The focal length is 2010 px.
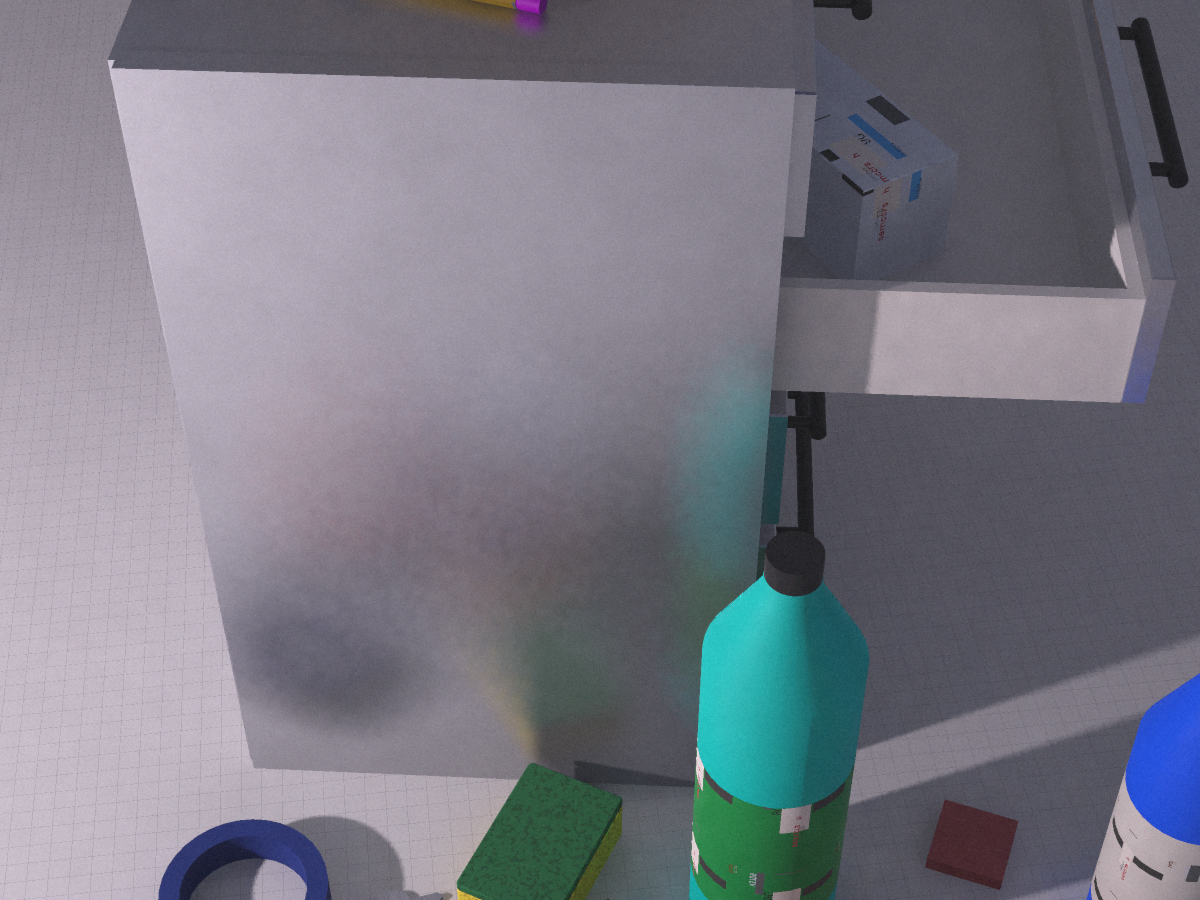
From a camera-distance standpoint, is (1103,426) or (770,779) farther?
(1103,426)

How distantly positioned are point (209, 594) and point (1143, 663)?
64.0 cm

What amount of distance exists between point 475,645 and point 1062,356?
38.5 centimetres

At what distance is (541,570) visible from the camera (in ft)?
3.752

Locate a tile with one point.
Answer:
(971, 844)

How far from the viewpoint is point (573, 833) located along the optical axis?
121.2 cm

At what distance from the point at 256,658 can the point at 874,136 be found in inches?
18.84

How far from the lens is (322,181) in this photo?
37.67 inches

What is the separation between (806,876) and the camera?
1.136 metres

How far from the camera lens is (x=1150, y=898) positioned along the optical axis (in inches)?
43.97

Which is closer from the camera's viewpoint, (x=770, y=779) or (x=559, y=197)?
(x=559, y=197)

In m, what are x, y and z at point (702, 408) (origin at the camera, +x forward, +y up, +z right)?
(1.048, 0.022, 0.053)

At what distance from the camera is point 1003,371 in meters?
1.050

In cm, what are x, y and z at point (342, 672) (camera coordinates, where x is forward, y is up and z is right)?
(121.8, -13.5, -15.6)

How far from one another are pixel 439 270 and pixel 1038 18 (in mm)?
522

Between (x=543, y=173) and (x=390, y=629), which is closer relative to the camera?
(x=543, y=173)

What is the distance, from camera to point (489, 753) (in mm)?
1268

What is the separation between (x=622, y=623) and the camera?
117.2 cm
